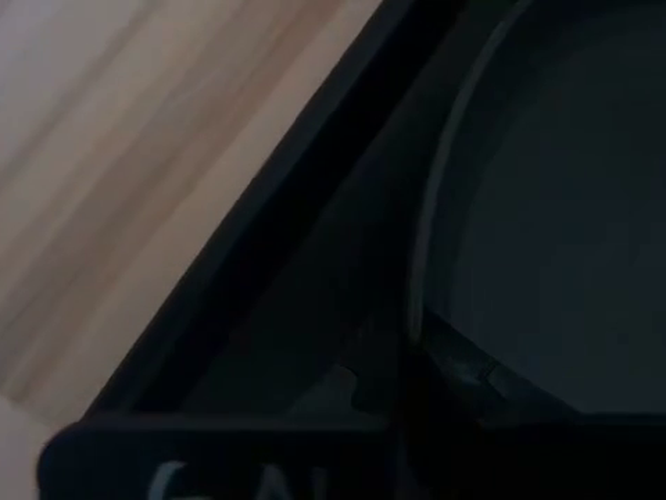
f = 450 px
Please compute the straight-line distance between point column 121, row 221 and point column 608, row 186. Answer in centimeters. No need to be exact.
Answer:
Approximately 16 cm.
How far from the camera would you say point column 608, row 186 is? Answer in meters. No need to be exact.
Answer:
Roughly 0.13 m from the viewpoint.
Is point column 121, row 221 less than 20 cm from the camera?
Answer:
Yes.
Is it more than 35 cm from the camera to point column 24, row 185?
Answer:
No.
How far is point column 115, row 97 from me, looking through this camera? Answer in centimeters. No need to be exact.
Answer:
The depth is 15 cm.
